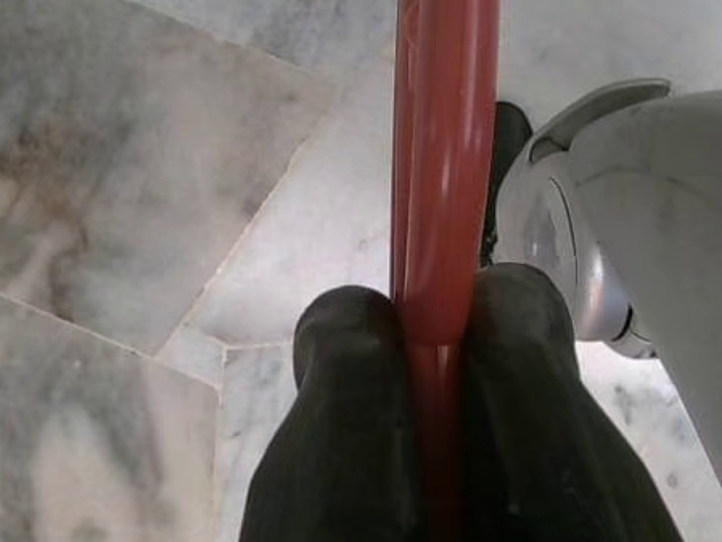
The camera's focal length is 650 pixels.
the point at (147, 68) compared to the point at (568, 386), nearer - The point at (568, 386).
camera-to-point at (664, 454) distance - 624 millimeters.
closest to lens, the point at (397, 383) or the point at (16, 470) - The point at (397, 383).
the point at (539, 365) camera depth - 70 millimeters.
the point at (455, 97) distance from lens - 72 millimeters.
